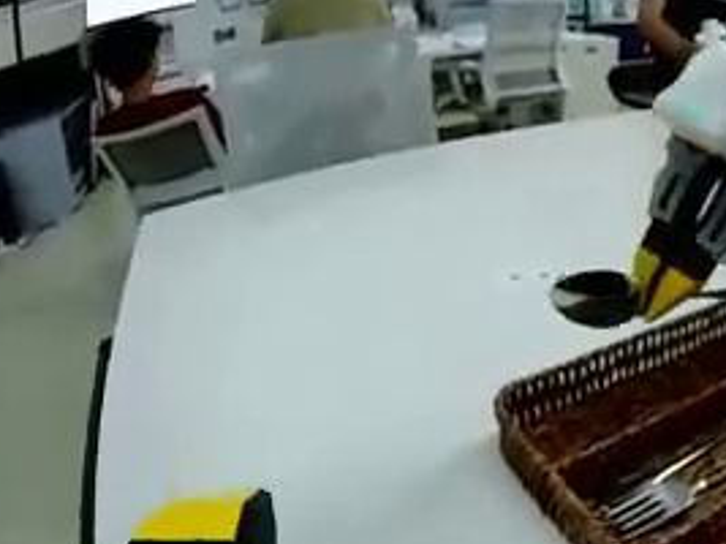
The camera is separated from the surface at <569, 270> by 621 mm.
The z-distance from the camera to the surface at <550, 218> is 752 mm.
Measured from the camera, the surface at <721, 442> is 345 mm away.
